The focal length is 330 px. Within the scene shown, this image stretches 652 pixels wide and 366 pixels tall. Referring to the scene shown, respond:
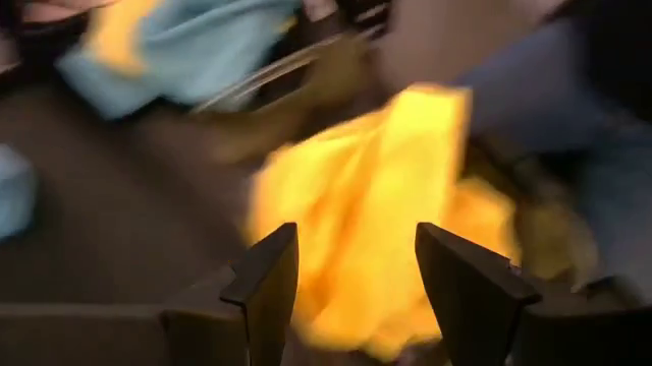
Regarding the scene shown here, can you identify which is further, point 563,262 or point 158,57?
point 158,57

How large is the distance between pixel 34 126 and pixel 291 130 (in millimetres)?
311

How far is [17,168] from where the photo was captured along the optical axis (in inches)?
13.24

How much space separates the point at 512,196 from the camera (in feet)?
1.029

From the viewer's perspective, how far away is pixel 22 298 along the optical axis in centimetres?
29.5

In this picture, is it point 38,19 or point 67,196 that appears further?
point 38,19

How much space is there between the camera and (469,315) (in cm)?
7.5

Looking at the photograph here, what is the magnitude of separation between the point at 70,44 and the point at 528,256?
1.949 ft

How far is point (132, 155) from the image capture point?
0.361m

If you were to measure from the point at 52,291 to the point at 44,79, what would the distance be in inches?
11.55

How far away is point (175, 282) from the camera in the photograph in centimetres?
29.4

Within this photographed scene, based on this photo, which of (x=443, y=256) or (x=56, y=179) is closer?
(x=443, y=256)

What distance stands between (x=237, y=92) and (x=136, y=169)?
0.459ft

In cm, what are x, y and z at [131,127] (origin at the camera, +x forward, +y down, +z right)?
(38.0, -6.9, -22.9)

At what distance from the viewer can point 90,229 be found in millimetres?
323

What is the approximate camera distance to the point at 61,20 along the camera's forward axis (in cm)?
42.9

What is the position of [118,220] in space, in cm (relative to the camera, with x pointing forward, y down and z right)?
(32.6, 3.3, -20.9)

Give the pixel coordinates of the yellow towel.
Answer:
(377,215)
